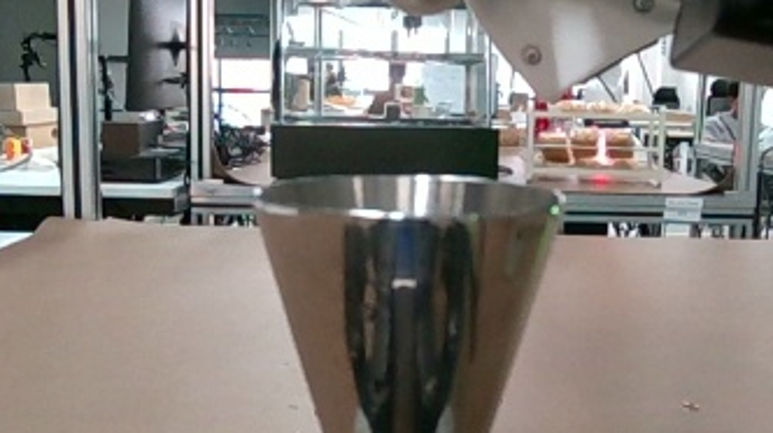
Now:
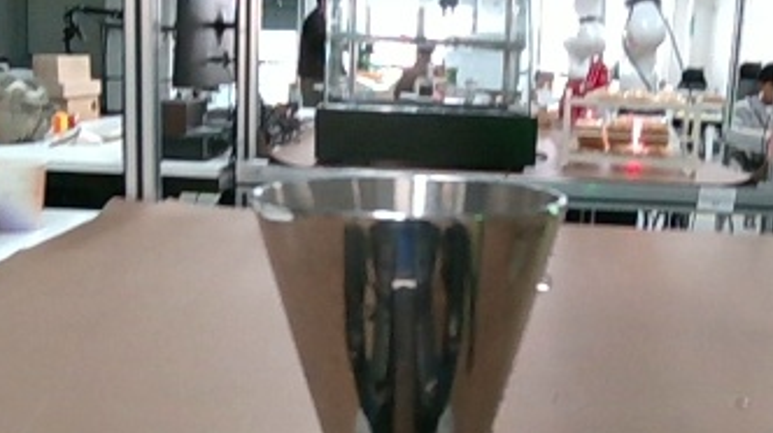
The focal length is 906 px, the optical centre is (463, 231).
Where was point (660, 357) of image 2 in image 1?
[608, 361]
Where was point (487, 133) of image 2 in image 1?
[449, 149]
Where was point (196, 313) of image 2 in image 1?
[115, 328]
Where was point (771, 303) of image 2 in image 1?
[731, 305]
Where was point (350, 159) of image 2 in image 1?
[309, 177]
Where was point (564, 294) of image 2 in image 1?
hidden
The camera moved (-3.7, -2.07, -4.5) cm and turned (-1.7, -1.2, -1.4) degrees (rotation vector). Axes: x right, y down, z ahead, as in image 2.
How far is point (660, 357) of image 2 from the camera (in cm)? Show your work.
Match in image 1: (608, 361)
Lens distortion: small
With the camera's turn undone = (608, 361) rotated by (1.7, 1.2, 1.4) degrees = (624, 338)
Disparity in x = 624 − 660 = -36 px
Pixels from centre = 624 − 463 = 161 px
Depth = (focal length × move right − pixels from centre × move ahead) / disparity = (906 × (-3.7) − 161 × (-4.5)) / (-36) = (-3352.2 − (-724.5)) / (-36) = -2627.7 / (-36) = 73.0 cm
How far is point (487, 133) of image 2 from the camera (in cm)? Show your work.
Match in image 1: (449, 149)
Lens distortion: small
With the camera's turn undone = (449, 149) rotated by (1.7, 1.2, 1.4) degrees = (470, 122)
Disparity in x = 470 − 487 = -17 px
Pixels from centre = 470 − 463 = 7 px
Depth = (focal length × move right − pixels from centre × move ahead) / disparity = (906 × (-3.7) − 7 × (-4.5)) / (-17) = (-3352.2 − (-31.5)) / (-17) = -3320.7 / (-17) = 195.3 cm
